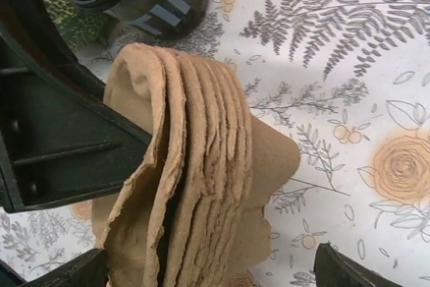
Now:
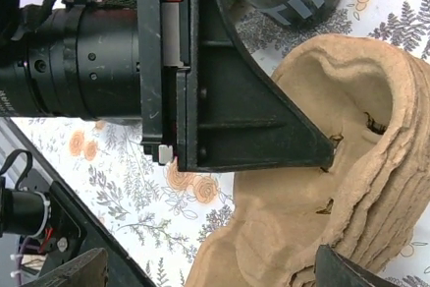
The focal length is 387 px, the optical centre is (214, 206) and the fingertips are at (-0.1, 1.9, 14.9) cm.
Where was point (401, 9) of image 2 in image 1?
[264, 6]
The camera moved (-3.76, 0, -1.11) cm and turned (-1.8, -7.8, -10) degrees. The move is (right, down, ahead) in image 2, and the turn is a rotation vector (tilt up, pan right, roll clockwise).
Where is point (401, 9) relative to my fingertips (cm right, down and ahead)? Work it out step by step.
Match in image 1: (264, 6)
Lens distortion: small
Corrected for the turn = (264, 6) rotated by (1.8, 7.8, 10) degrees = (357, 0)
Disparity in x = 357 − 401 = -44 px
Pixels from centre = 357 − 214 = 143 px
Depth = (focal length × move right − pixels from centre × move ahead) ÷ disparity = (387 × (-3.76) − 143 × (-1.11)) ÷ (-44) = (-1455.12 − (-158.73)) ÷ (-44) = -1296.39 ÷ (-44) = 29.5 cm
Right of the camera ≈ 14.4 cm
Down from the camera ≈ -15.2 cm
Offset = (right, down, depth) − fingertips = (14.4, -15.2, 29.5) − (-0.1, 1.9, 14.9) = (14.5, -17.1, 14.6) cm
If I closed now, would that point be between the fingertips? no
